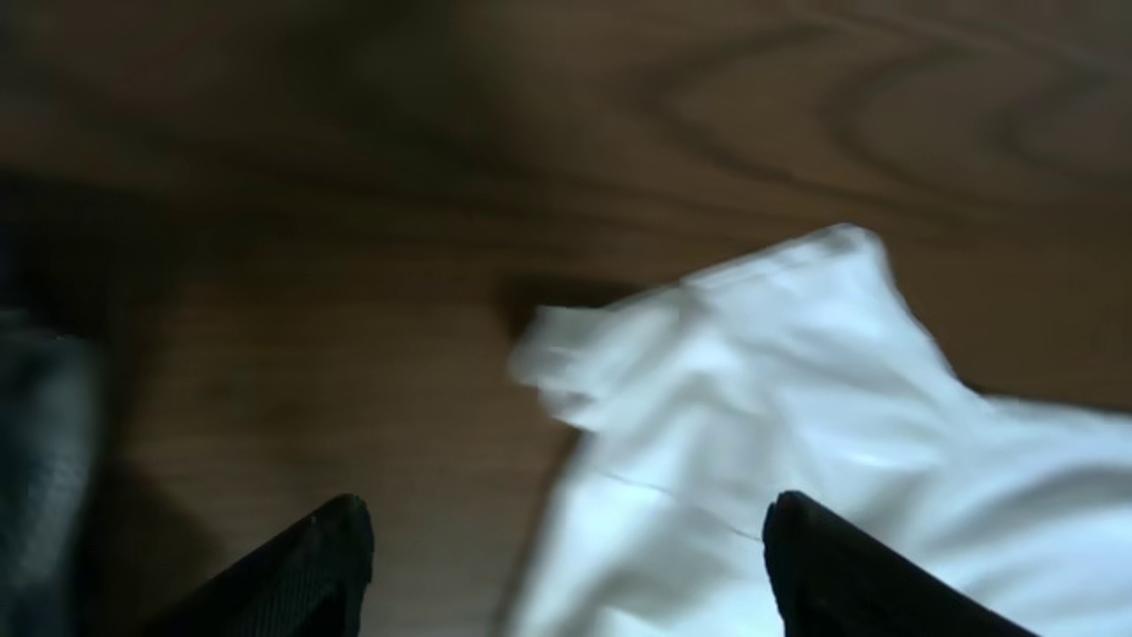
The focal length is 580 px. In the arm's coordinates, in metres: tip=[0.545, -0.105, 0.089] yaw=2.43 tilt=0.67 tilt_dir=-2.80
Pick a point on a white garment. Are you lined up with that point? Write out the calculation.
White garment: at (756, 383)
Where the gripper would land if it went straight down: (460, 456)
Error right in the picture ≈ 0.109 m
Error up in the picture ≈ 0.023 m
Picture right, in the arm's axes = (cos(yaw), sin(yaw)) = (cos(2.43), sin(2.43)) = (-0.757, 0.653)
Picture up, in the arm's axes = (-sin(yaw), cos(yaw)) = (-0.653, -0.757)
Move = error right * picture right + error up * picture up = 0.109 * (-0.757, 0.653) + 0.023 * (-0.653, -0.757) = (-0.098, 0.054) m
Target = tip + move = (0.545, -0.105) + (-0.098, 0.054) = (0.447, -0.051) m
Length of the move = sqrt((-0.098)^2 + 0.054^2) = 0.112 m
Lined up (within 0.02 m)? 0.112 >= 0.02, so no
